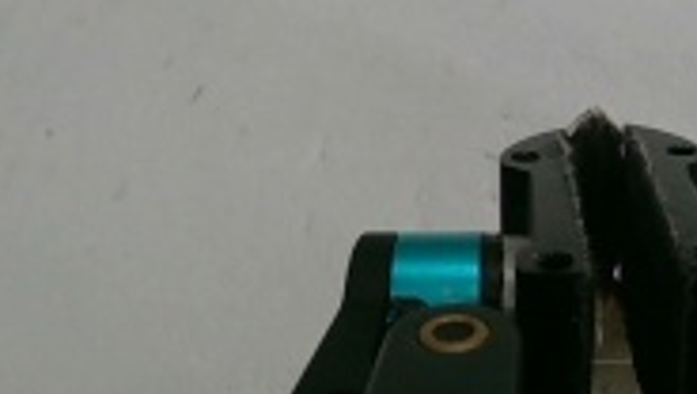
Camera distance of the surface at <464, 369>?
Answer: 6.6 centimetres
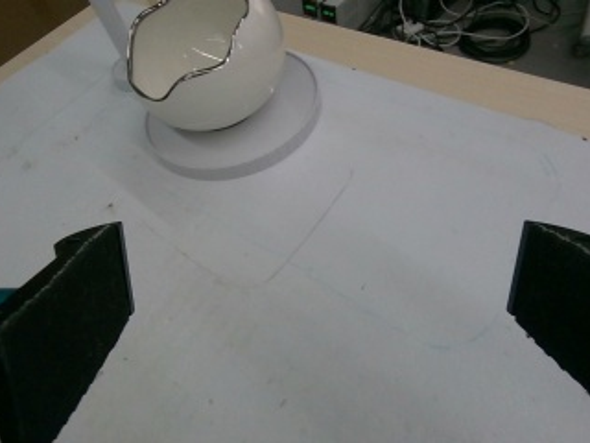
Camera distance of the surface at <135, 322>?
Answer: 27.8 centimetres
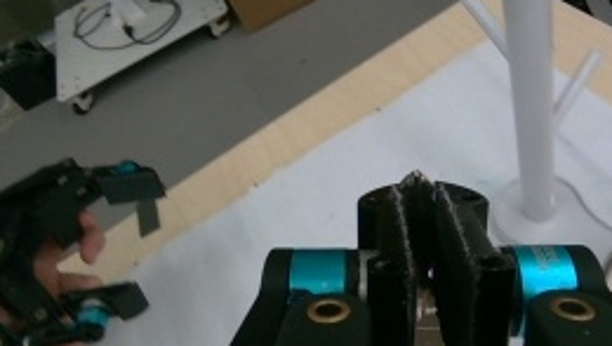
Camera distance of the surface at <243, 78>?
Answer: 176.4 centimetres
